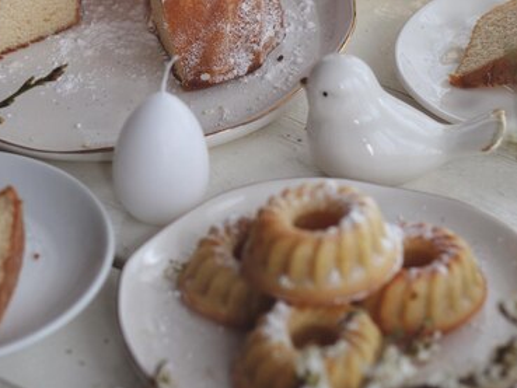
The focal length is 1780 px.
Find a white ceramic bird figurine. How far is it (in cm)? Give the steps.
Pixel: (381, 128)
Opposite edges: (308, 108), (493, 149)
Size in the image = sqrt((493 - 308)**2 + (149 - 108)**2) = 189 px
Actual size ~ 10.0 cm
Depth = focal length * actual size / size in the image = 1780 * 10.0 / 189 = 94.2 cm
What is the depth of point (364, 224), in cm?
82.9
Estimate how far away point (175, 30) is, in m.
1.020
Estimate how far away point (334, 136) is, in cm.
93.7
